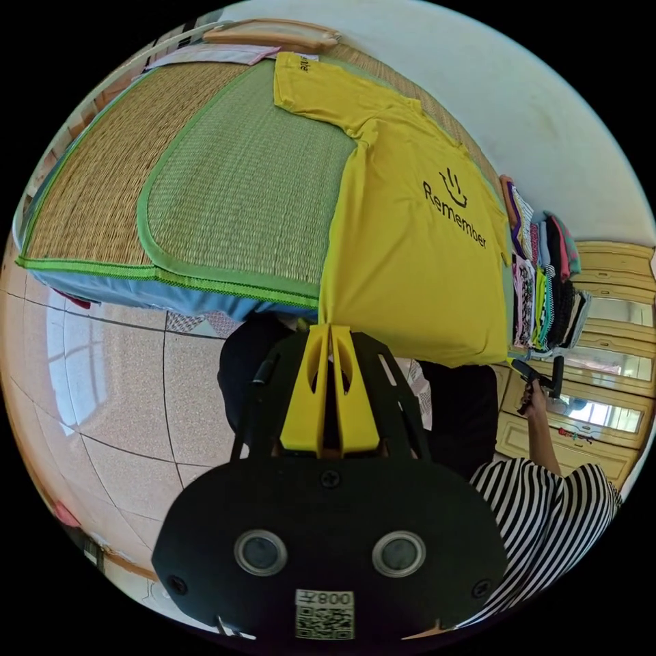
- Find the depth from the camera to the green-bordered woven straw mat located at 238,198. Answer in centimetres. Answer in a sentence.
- Measured from the camera, the green-bordered woven straw mat located at 238,198 is 22.5 centimetres away.
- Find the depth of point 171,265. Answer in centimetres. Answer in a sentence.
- Measured from the camera, point 171,265 is 19.0 centimetres away.
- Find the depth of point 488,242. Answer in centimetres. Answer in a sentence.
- Measured from the camera, point 488,242 is 60.6 centimetres away.
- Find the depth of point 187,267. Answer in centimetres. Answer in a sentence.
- Measured from the camera, point 187,267 is 20.4 centimetres away.
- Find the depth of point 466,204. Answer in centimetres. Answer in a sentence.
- Measured from the camera, point 466,204 is 52.1 centimetres away.
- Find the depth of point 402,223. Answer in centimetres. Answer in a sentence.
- Measured from the camera, point 402,223 is 35.8 centimetres away.
